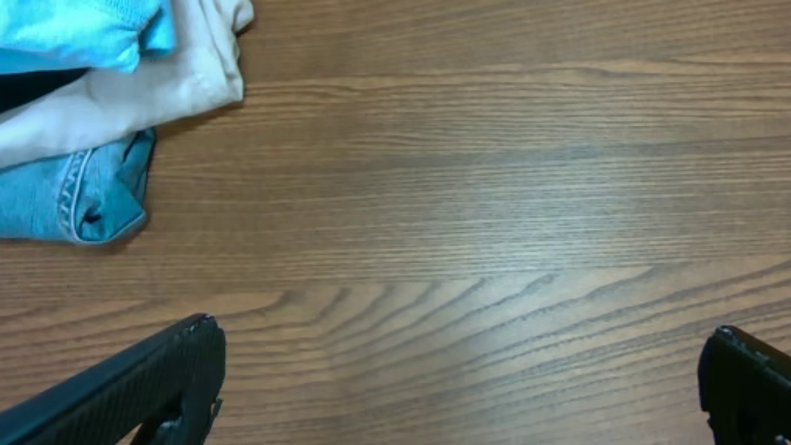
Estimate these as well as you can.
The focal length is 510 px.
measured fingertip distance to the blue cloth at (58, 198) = 341 mm
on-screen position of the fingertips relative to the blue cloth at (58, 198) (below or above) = below
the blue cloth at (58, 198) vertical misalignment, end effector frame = 86 mm down
